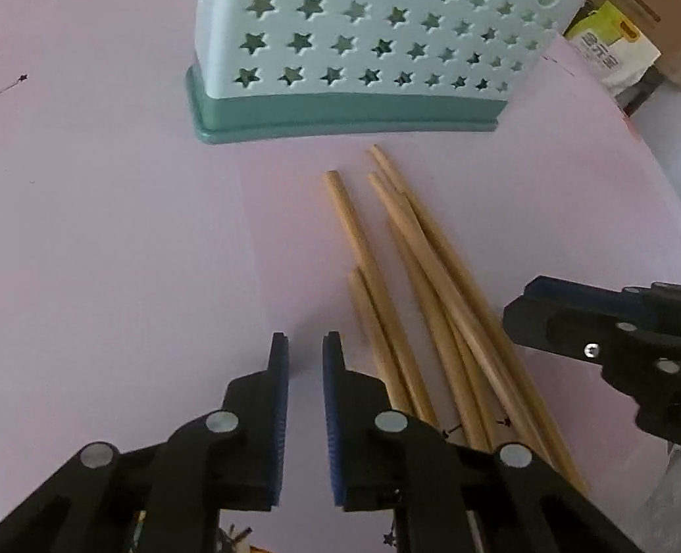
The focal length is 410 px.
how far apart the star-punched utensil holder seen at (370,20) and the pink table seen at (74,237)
~135 millimetres

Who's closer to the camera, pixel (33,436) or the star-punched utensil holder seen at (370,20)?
pixel (33,436)

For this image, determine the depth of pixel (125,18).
~179 millimetres

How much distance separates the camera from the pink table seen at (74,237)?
~120 millimetres

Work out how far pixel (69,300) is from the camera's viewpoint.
~111 millimetres

